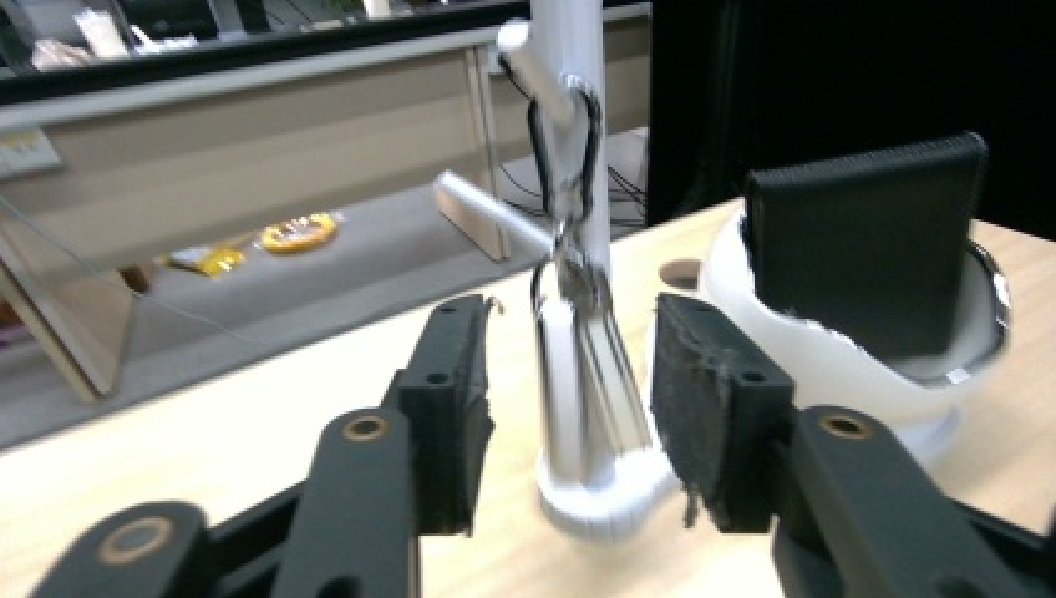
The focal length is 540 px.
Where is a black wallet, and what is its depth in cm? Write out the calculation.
Position in the image: (860, 218)
Opposite edges: (756, 278), (964, 240)
Size in pixels = sqrt((964 - 756)**2 + (278 - 240)**2) = 211 px
Actual size ~ 9.4 cm
Distance = focal length * actual size / size in pixels = 540 * 9.4 / 211 = 24.1 cm
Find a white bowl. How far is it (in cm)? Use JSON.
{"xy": [910, 392], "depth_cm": 22.2}
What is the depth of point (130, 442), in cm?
33.6
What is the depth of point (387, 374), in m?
0.37
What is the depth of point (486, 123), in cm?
153.2
